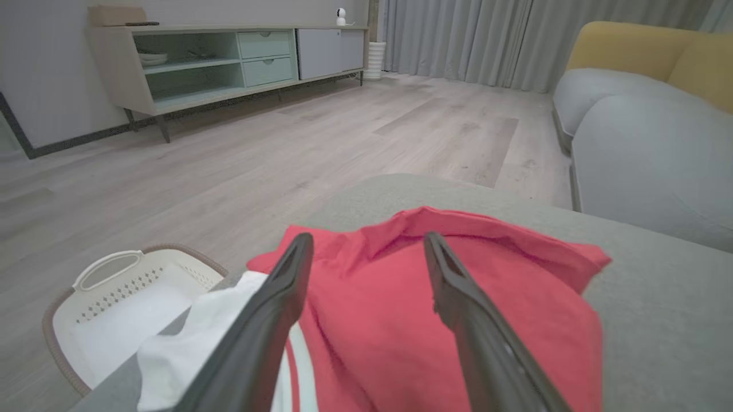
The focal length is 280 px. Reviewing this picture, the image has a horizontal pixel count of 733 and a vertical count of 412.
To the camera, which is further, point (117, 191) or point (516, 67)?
point (516, 67)

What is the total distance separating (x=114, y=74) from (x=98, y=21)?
0.225m

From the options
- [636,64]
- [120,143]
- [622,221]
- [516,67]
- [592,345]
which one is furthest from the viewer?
[516,67]

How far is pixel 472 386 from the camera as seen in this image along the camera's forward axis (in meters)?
0.067

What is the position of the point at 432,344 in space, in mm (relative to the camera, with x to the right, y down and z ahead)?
(29, 55, 122)

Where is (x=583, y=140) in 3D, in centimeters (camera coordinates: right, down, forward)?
(84.9, -30.9, 107.1)

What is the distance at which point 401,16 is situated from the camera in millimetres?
3275

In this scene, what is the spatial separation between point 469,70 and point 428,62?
19.68 inches

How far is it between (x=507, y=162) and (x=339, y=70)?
1682mm

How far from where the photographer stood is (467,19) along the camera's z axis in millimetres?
2981

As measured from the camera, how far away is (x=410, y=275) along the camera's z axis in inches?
6.90

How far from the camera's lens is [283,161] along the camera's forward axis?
1266 mm

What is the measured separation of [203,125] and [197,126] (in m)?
0.034

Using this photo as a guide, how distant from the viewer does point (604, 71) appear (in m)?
1.727

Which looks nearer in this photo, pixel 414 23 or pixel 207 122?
pixel 207 122

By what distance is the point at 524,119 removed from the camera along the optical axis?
2015mm

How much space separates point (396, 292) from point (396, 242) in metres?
0.052

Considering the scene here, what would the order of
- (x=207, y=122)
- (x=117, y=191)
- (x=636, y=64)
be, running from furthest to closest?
1. (x=636, y=64)
2. (x=207, y=122)
3. (x=117, y=191)

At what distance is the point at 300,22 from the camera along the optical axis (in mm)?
2181

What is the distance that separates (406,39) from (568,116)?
2572 millimetres

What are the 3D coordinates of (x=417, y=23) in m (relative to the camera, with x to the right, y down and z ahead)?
(0.591, -2.304, 3.232)

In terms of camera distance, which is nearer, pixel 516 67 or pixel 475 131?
pixel 475 131

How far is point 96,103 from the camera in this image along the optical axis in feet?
4.428
